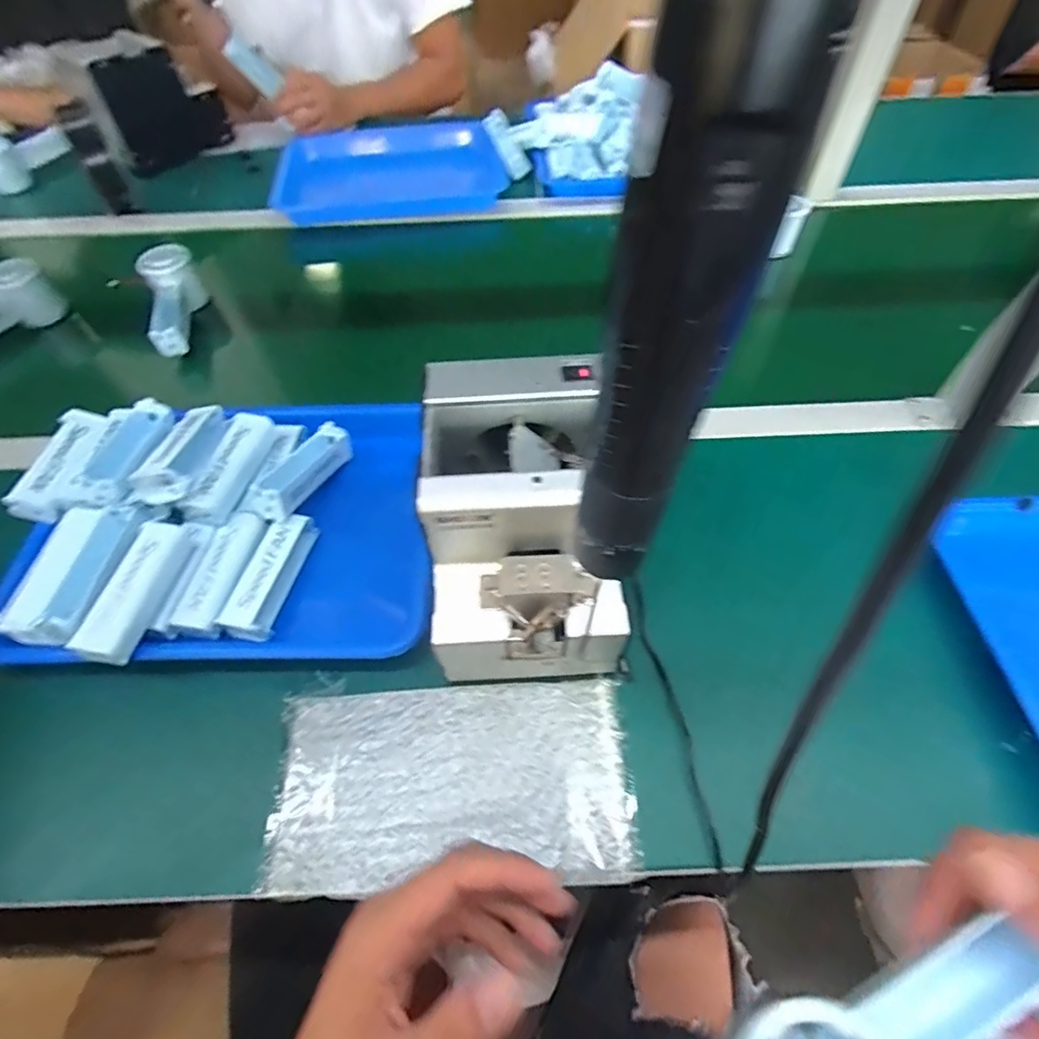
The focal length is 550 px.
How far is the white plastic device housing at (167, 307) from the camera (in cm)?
64.6
